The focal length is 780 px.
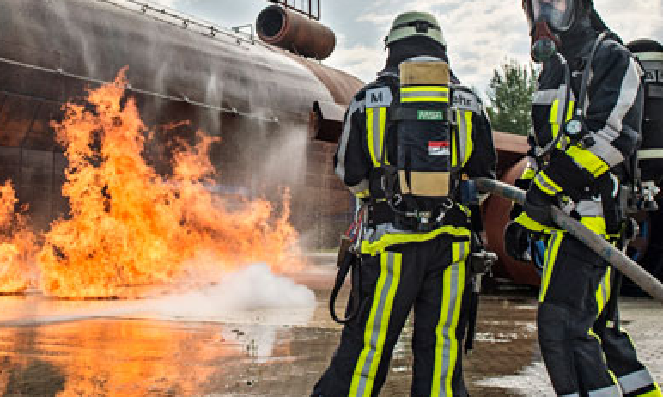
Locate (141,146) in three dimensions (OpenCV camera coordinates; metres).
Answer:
(-4.87, -1.33, 19.83)

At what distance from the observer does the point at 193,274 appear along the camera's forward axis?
772 inches

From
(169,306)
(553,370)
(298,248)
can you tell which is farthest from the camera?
(298,248)

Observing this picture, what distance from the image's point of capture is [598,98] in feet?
12.6

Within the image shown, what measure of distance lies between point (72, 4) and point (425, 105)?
56.7 ft

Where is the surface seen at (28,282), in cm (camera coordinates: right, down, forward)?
(-639, 177, 1630)

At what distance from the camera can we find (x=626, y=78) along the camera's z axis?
3.82 m

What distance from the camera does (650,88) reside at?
4.28 metres

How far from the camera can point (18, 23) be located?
17.0 meters

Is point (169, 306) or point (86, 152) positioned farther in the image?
point (86, 152)

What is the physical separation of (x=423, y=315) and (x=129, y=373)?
3171 millimetres

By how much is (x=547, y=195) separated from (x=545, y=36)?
0.90 m

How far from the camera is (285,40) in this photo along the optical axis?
108ft

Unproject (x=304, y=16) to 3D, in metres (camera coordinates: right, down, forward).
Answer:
(-1.19, -8.11, 34.45)

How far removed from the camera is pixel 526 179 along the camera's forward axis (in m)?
4.55

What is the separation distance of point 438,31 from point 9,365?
461 centimetres

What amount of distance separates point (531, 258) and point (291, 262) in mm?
20645

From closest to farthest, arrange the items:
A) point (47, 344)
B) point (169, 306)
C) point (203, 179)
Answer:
point (47, 344) → point (169, 306) → point (203, 179)

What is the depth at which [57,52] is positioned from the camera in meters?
17.9

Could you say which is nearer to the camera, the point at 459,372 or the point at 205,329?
the point at 459,372

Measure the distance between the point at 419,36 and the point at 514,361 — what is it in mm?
3901

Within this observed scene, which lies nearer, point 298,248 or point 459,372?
point 459,372

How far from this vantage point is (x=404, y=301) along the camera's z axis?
3920 millimetres
